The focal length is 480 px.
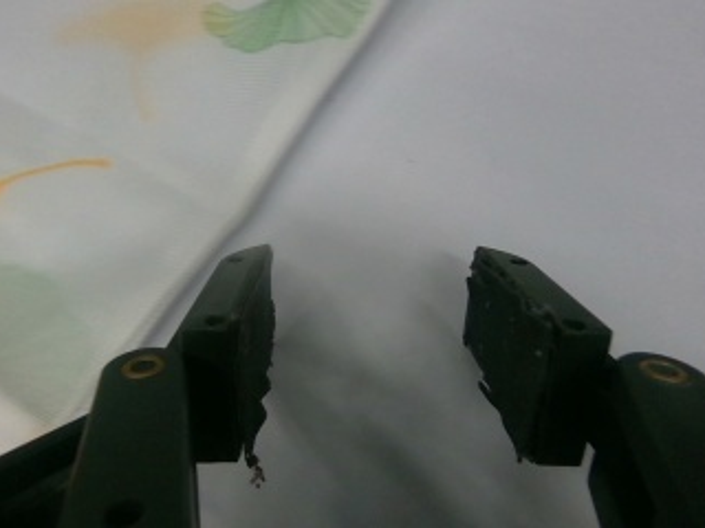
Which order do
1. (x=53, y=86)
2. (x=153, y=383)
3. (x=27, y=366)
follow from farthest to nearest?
(x=53, y=86)
(x=27, y=366)
(x=153, y=383)

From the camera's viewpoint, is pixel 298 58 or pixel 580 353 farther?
pixel 298 58

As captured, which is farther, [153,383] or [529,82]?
[529,82]

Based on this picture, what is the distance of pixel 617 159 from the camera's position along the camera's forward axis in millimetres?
158

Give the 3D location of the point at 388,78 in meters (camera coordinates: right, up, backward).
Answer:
(0.012, 0.065, -0.167)

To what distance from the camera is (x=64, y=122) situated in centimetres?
16.2

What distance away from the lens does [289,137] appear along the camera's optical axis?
0.157m

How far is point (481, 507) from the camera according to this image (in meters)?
0.123

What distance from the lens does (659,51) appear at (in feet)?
0.579

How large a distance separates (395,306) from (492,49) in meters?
0.103

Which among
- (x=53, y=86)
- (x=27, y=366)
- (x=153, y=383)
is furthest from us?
(x=53, y=86)

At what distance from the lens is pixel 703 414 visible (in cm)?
6.2

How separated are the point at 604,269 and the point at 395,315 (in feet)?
0.204

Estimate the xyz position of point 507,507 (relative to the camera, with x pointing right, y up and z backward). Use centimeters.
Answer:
(3.9, -6.1, -12.3)

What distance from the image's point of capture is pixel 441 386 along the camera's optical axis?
0.131 m

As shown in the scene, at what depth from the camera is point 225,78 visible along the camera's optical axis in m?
0.164

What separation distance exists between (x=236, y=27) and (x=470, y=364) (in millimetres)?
141

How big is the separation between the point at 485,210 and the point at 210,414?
107mm

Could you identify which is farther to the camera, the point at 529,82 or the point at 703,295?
the point at 529,82

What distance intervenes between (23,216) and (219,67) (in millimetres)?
84

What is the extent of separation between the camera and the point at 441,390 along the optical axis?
0.430ft

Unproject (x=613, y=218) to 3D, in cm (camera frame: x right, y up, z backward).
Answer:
(7.9, 1.4, -14.9)

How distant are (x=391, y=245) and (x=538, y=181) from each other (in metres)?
0.052
